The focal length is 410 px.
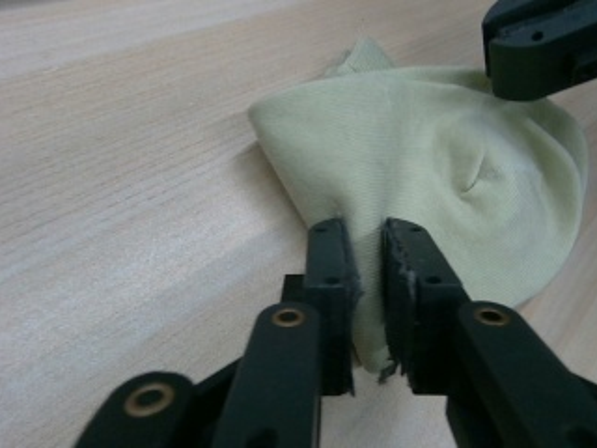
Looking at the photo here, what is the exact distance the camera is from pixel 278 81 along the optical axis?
14.2cm

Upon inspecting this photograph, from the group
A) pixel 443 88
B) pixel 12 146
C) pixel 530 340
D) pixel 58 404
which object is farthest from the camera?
pixel 443 88

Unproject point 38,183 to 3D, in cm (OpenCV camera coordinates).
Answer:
(-6.5, -1.0, 10.6)

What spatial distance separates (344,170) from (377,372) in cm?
5.1

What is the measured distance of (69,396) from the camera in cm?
8.9

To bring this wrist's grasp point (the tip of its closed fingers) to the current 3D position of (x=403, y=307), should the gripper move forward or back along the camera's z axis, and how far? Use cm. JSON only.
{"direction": "back", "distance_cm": 3.6}

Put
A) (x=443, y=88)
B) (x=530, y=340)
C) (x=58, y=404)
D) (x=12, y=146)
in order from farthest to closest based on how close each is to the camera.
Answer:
(x=443, y=88) > (x=12, y=146) > (x=58, y=404) > (x=530, y=340)

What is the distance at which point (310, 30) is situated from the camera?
0.514ft

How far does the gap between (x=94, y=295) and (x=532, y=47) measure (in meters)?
0.13

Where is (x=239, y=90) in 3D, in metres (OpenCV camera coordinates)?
(-0.019, -0.044, 0.135)

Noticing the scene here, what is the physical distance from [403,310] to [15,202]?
95 millimetres

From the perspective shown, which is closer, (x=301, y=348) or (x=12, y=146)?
(x=301, y=348)

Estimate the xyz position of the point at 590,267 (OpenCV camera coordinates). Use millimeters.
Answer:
(111, 17, 144)

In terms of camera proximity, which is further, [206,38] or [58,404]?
[206,38]

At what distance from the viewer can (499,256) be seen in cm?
11.7

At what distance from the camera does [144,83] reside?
12.7cm

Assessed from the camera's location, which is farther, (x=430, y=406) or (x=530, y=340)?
(x=430, y=406)

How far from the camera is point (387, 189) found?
104mm

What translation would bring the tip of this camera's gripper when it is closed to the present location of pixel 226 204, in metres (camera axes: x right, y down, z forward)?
(-0.039, -0.013, 0.005)

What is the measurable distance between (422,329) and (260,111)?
0.214 ft

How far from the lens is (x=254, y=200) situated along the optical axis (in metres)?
0.12

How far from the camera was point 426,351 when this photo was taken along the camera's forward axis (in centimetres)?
7.1

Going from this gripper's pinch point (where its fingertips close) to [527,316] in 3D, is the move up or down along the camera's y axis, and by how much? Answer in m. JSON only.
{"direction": "down", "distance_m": 0.021}

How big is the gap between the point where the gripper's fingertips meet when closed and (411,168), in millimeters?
27

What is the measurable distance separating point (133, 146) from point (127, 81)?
0.076ft

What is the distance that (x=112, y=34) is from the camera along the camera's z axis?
0.13 m

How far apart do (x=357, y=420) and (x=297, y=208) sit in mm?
60
